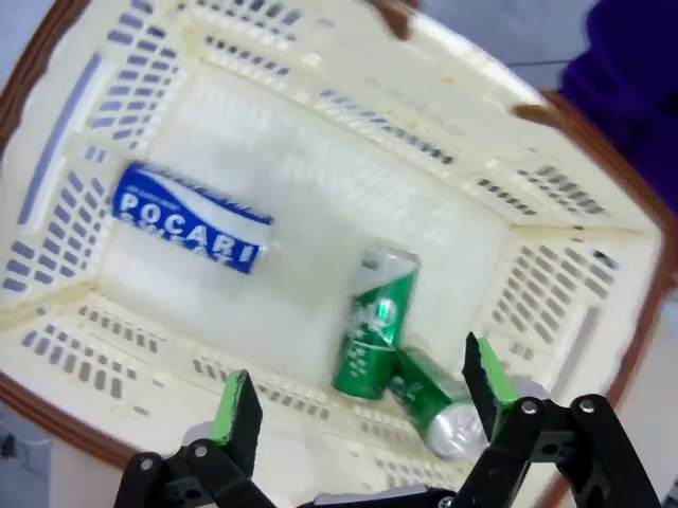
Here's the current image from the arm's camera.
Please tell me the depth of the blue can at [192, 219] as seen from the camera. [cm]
28.7
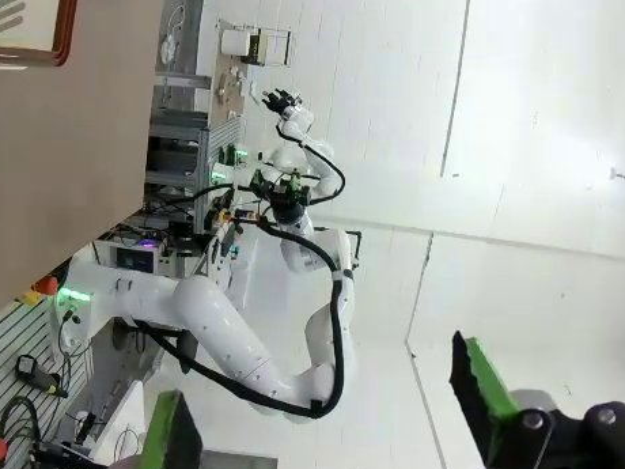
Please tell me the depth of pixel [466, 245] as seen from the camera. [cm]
443.6
